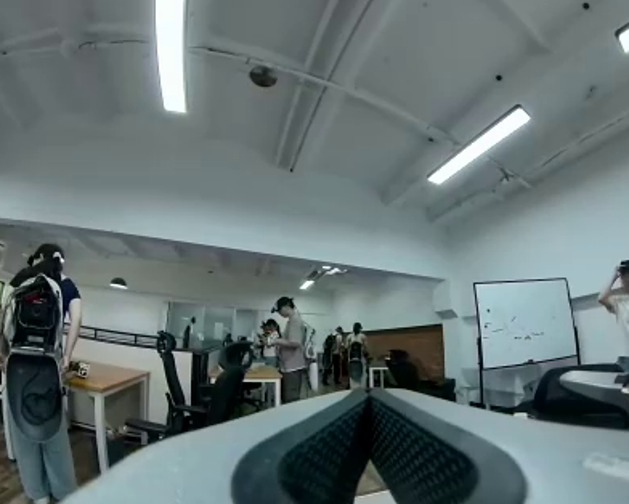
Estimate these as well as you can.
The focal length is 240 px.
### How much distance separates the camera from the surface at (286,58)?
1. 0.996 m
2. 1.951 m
2

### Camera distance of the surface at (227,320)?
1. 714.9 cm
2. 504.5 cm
2

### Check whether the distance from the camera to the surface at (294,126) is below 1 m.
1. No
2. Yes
1

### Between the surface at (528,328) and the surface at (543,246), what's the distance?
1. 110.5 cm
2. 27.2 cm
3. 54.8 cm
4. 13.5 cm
1

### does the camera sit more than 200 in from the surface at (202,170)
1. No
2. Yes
1

